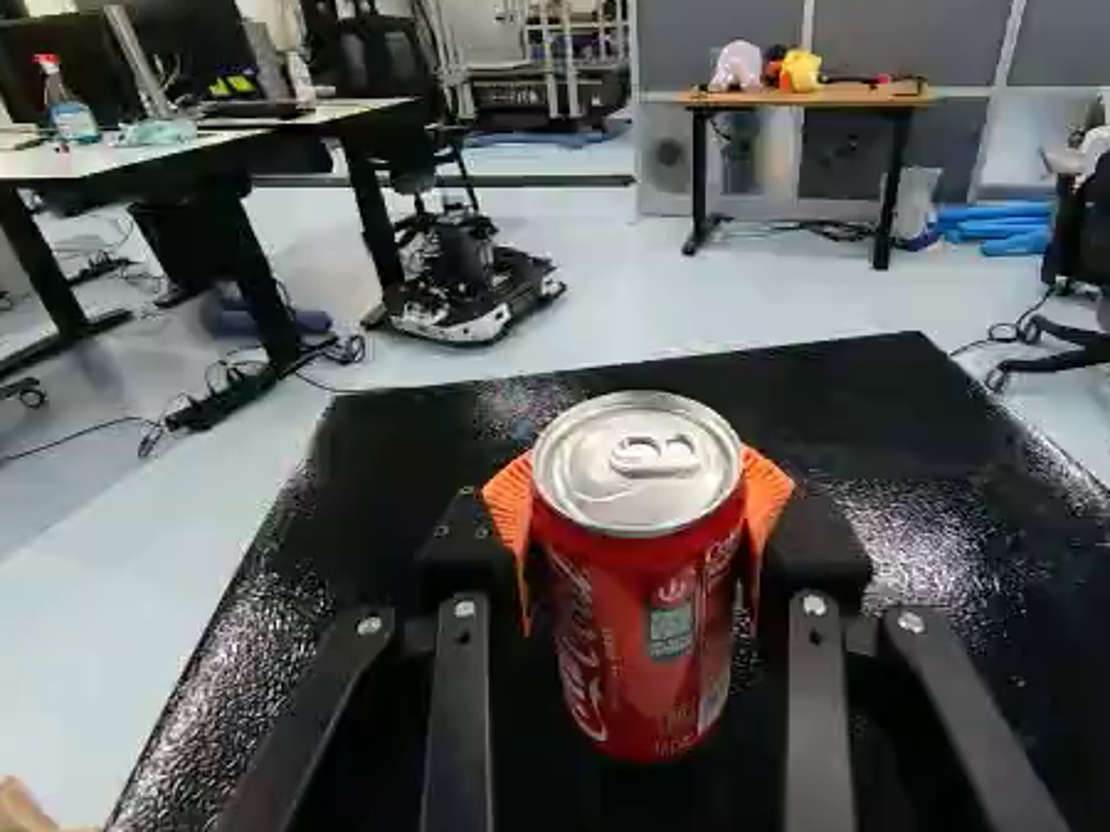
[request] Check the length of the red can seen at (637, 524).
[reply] 11.4 cm.
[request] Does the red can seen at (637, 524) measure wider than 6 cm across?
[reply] No.
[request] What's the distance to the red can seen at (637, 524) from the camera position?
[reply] 14.0 cm.
